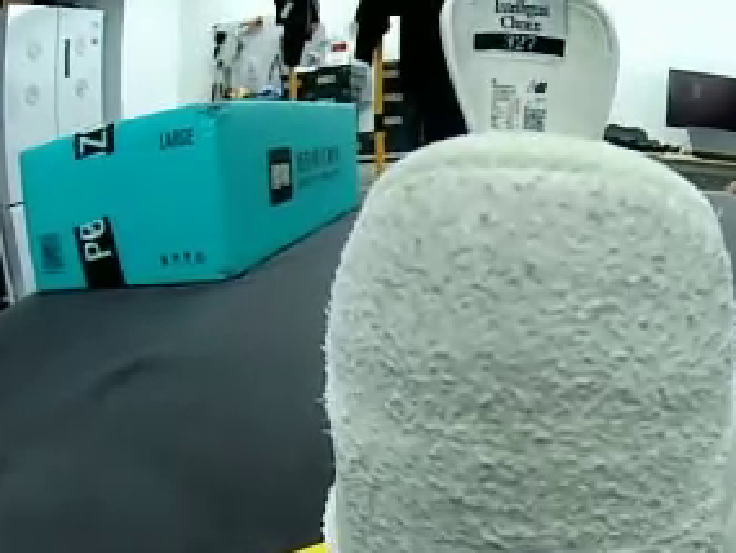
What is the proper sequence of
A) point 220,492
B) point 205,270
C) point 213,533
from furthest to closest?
point 205,270 → point 220,492 → point 213,533

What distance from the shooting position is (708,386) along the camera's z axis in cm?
5.7

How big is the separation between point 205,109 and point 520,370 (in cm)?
44.4

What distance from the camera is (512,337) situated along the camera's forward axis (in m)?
0.06

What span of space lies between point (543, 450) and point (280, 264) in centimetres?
47.3

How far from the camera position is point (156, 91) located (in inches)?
137.46

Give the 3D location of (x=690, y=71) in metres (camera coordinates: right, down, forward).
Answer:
(1.745, -1.257, 2.588)

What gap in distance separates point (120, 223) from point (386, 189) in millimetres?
494

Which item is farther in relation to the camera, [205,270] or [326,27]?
[326,27]

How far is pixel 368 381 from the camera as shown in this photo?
6.8 centimetres

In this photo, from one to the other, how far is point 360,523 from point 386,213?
0.04 m

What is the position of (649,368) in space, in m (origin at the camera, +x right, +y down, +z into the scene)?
(0.033, 0.011, 0.057)

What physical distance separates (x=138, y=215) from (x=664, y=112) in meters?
3.10

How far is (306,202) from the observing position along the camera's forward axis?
0.64m

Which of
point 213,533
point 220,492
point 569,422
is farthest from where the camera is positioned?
point 220,492

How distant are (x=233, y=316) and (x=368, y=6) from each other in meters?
2.04

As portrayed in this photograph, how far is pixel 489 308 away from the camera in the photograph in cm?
6.2

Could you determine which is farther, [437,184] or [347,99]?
[347,99]

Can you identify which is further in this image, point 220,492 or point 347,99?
point 347,99

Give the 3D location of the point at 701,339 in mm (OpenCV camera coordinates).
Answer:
(40, 7, 57)

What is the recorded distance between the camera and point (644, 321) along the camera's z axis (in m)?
0.06

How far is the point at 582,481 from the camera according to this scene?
0.06m

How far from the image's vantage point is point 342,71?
286.3 centimetres
